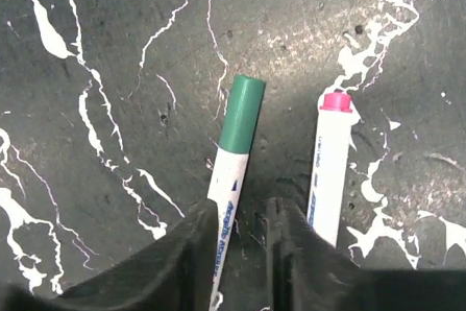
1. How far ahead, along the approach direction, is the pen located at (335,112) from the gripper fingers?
4 centimetres
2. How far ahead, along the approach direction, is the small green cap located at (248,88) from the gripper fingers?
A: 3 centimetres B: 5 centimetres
B
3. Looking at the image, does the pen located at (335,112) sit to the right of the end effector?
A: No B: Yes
B
